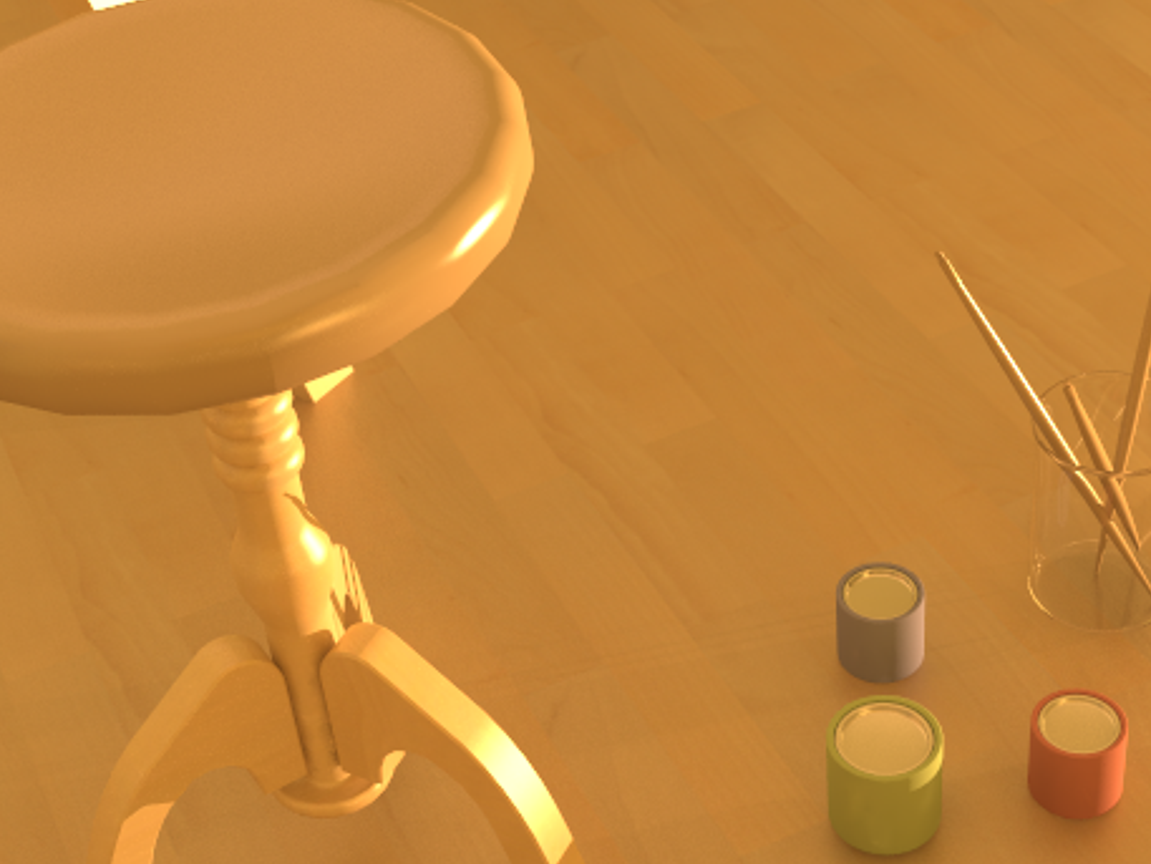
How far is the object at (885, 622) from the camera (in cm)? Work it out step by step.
Opposite edges: (879, 562), (879, 682)
Physical size ≈ 8.3 cm
Size in pixels = 682 - 562 = 120 px
Focal length ≈ 2230 px
Depth = focal length · physical size / size in pixels = 2230 · 8.3 / 120 = 154.2 cm
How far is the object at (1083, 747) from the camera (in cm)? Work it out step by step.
Opposite edges: (1079, 690), (1079, 819)
Physical size ≈ 8.2 cm
Size in pixels = 819 - 690 = 129 px
Depth = focal length · physical size / size in pixels = 2230 · 8.2 / 129 = 141.8 cm
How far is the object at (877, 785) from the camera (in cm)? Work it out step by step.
Opposite edges: (884, 695), (884, 854)
Physical size ≈ 10.1 cm
Size in pixels = 854 - 695 = 159 px
Depth = focal length · physical size / size in pixels = 2230 · 10.1 / 159 = 141.7 cm
